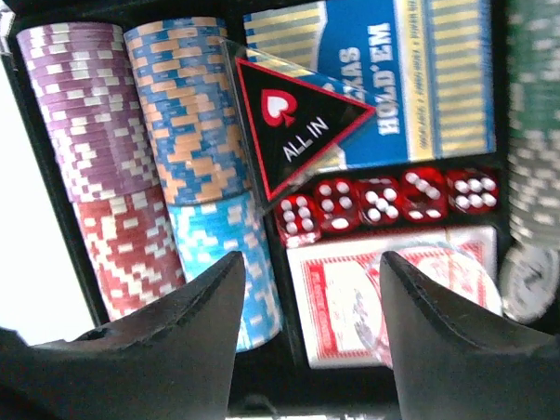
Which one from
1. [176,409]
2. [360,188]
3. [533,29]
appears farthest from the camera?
[360,188]

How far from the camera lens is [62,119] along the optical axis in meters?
0.163

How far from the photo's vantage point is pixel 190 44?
0.483 feet

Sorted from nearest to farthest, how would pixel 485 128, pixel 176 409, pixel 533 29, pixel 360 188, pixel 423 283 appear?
1. pixel 176 409
2. pixel 423 283
3. pixel 533 29
4. pixel 485 128
5. pixel 360 188

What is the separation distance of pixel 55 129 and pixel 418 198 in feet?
0.491

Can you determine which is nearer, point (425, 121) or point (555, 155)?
point (555, 155)

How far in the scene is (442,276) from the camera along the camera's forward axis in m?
0.167

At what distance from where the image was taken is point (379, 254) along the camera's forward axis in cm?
17.3

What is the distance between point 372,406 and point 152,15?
189 mm

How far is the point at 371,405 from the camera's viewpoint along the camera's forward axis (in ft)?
0.593

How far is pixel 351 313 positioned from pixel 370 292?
0.61 inches

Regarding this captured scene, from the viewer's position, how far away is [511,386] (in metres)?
0.046

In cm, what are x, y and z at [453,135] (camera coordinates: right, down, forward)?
(6.8, -2.9, 15.0)

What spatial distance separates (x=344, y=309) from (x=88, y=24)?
0.157m

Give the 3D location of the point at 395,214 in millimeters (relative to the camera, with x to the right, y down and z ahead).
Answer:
(49, 2, 165)

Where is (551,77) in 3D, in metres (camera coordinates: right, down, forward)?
(0.090, -0.044, 0.125)

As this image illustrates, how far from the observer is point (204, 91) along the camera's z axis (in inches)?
5.99

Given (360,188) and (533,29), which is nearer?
(533,29)

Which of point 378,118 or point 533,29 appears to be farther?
point 378,118

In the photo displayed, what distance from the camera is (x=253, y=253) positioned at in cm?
17.2

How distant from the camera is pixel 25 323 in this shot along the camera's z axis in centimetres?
26.3

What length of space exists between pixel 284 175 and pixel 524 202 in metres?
0.094

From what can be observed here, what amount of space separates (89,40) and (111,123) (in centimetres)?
3.1
